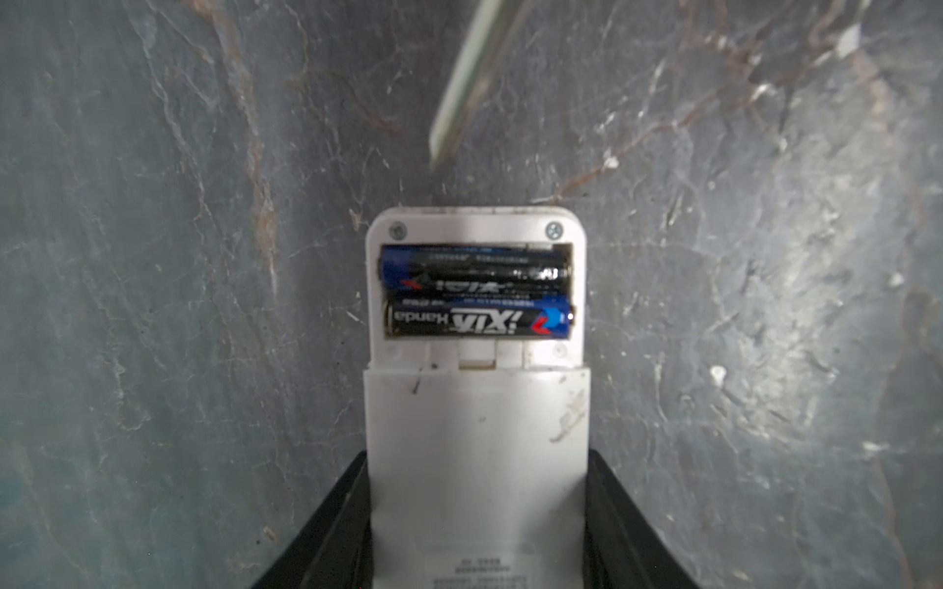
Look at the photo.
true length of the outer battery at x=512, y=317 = 4 centimetres
